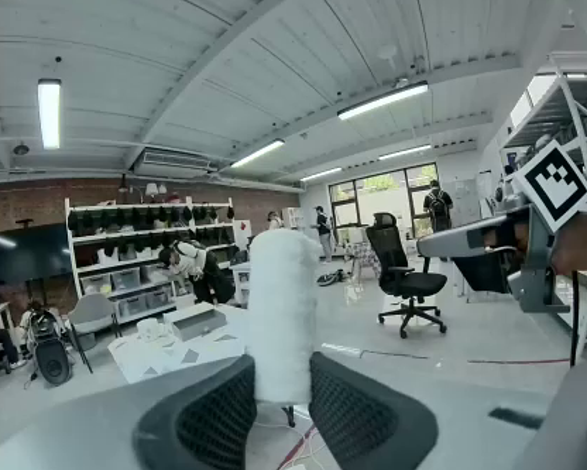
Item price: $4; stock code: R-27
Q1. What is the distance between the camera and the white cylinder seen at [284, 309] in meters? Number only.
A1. 0.09

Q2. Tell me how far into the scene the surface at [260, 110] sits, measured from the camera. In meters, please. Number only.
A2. 2.94

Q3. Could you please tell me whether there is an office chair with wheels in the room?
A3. Yes, there is.

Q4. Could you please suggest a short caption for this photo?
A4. Gripper view of a busy workshop

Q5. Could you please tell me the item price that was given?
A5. The item price given is $4.

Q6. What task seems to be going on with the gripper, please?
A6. Gripping a white fluffy roll

